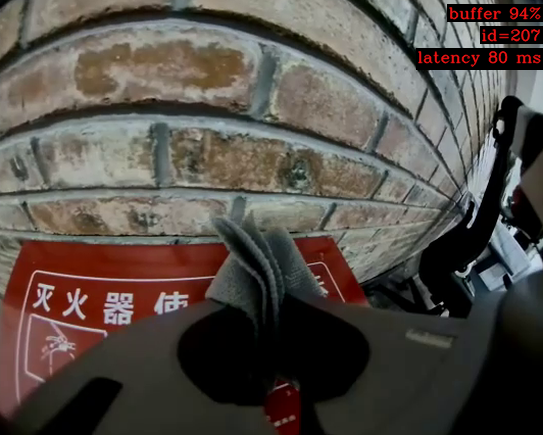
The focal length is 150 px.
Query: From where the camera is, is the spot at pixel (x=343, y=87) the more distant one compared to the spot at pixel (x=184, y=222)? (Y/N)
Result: N
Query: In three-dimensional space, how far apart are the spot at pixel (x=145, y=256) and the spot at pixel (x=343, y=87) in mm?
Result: 205 millimeters
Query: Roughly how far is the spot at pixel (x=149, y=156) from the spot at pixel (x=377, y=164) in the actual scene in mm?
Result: 226 millimeters
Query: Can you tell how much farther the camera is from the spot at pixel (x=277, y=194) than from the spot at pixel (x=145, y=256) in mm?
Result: 47 millimeters
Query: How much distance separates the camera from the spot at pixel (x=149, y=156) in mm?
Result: 84 millimeters
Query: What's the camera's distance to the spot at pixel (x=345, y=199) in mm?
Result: 186 millimeters
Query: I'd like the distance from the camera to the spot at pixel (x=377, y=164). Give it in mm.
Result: 161 millimeters
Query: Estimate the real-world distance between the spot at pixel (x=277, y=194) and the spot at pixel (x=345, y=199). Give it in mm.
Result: 97 millimeters
